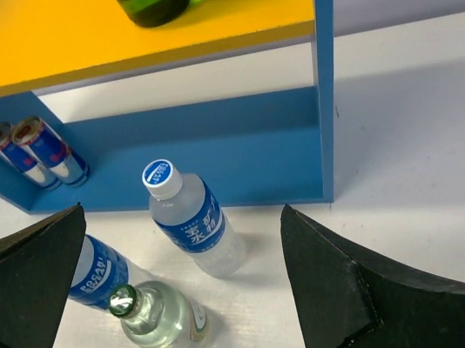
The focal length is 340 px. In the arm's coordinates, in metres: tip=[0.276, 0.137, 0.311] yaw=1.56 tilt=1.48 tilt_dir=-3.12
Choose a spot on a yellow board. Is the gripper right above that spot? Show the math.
Yellow board: at (56, 30)
Going straight down, the gripper lands at: (286, 331)
Gap right in the image ≈ -0.150 m
Gap up in the image ≈ 0.242 m
Image right, in the arm's axes = (cos(yaw), sin(yaw)) = (cos(1.56), sin(1.56)) = (0.011, 1.000)
Image up, in the arm's axes = (-sin(yaw), cos(yaw)) = (-1.000, 0.011)
Move = gap right × image right + gap up × image up = -0.150 × (0.011, 1.000) + 0.242 × (-1.000, 0.011) = (-0.244, -0.147) m
Target = tip + move = (0.276, 0.137) + (-0.244, -0.147) = (0.032, -0.010) m
Distance to move = √((-0.244)² + (-0.147)²) = 0.285 m
Lined up (within 0.02 m)? 0.285 ≥ 0.02, so no
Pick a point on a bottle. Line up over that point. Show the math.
Bottle: at (185, 210)
Going straight down, the gripper lands at: (286, 331)
Gap right in the image ≈ -0.053 m
Gap up in the image ≈ 0.076 m
Image right, in the arm's axes = (cos(yaw), sin(yaw)) = (cos(1.56), sin(1.56)) = (0.011, 1.000)
Image up, in the arm's axes = (-sin(yaw), cos(yaw)) = (-1.000, 0.011)
Move = gap right × image right + gap up × image up = -0.053 × (0.011, 1.000) + 0.076 × (-1.000, 0.011) = (-0.077, -0.052) m
Target = tip + move = (0.276, 0.137) + (-0.077, -0.052) = (0.199, 0.085) m
Distance to move = √((-0.077)² + (-0.052)²) = 0.093 m
Lined up before moving (within 0.02 m)? 0.093 ≥ 0.02, so no
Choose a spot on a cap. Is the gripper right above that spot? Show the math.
Cap: at (162, 178)
Going straight down, the gripper lands at: (286, 331)
Gap right in the image ≈ -0.058 m
Gap up in the image ≈ 0.089 m
Image right, in the arm's axes = (cos(yaw), sin(yaw)) = (cos(1.56), sin(1.56)) = (0.011, 1.000)
Image up, in the arm's axes = (-sin(yaw), cos(yaw)) = (-1.000, 0.011)
Move = gap right × image right + gap up × image up = -0.058 × (0.011, 1.000) + 0.089 × (-1.000, 0.011) = (-0.090, -0.057) m
Target = tip + move = (0.276, 0.137) + (-0.090, -0.057) = (0.186, 0.080) m
Distance to move = √((-0.090)² + (-0.057)²) = 0.107 m
Lined up (within 0.02 m)? 0.107 ≥ 0.02, so no
